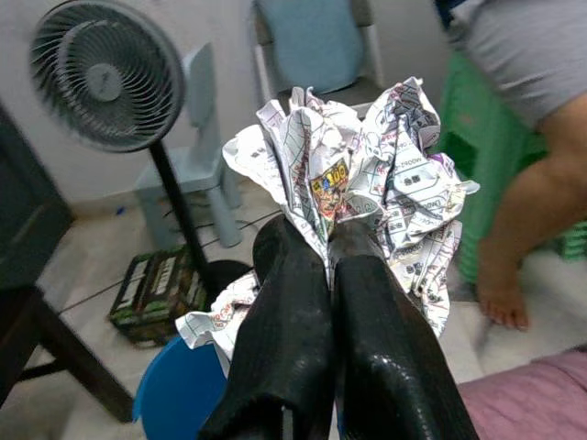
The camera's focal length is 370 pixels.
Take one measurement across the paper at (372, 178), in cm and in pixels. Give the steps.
Physical size ≈ 7.1 cm
Opposite edges: (293, 88), (448, 264)
Size in pixels = √((448 - 293)² + (264 - 88)²) = 235 px
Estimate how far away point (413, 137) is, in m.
0.12
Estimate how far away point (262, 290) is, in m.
0.07
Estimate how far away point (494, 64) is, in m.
0.62
